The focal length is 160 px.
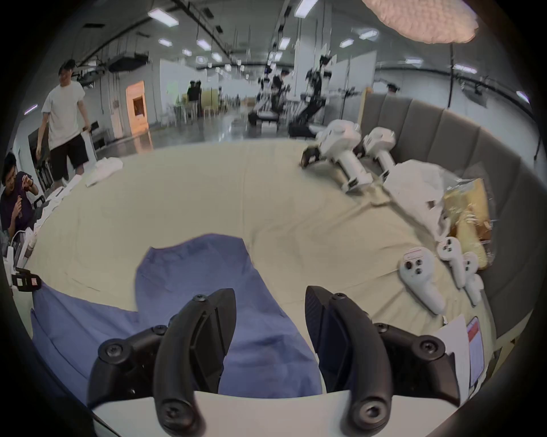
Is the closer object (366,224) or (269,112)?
(366,224)

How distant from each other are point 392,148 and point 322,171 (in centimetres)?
33.0

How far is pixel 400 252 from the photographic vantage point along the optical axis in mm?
255

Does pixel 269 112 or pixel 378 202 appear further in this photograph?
pixel 269 112

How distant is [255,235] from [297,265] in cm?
9.0

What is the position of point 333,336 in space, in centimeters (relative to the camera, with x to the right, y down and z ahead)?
(3.0, 6.0, 6.5)

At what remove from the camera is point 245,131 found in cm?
305.2

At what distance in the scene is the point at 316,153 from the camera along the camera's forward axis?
473mm

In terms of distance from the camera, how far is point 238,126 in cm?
344.4

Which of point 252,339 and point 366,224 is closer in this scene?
point 252,339

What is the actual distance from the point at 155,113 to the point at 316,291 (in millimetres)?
7430

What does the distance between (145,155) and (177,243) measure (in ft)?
2.42

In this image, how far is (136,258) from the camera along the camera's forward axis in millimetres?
215

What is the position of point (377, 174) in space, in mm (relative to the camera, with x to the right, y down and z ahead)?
(395, -170, 519)

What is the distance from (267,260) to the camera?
0.24 meters

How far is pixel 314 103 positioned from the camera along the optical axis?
6.348 ft

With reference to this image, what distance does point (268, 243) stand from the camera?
0.872 ft
